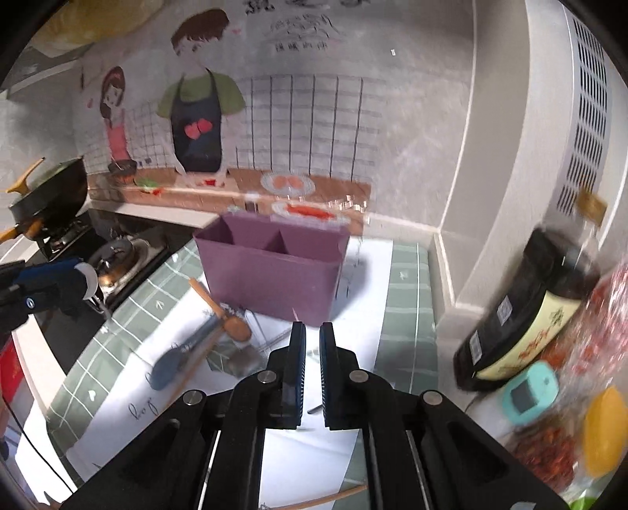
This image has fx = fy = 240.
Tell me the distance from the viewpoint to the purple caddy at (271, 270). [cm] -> 26.8 cm
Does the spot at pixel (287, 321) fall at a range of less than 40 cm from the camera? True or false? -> true
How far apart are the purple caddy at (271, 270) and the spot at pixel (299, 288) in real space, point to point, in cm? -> 3.8 cm
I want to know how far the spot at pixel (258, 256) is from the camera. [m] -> 0.261 m
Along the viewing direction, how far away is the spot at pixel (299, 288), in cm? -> 27.3 cm
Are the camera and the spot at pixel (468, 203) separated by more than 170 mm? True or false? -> true
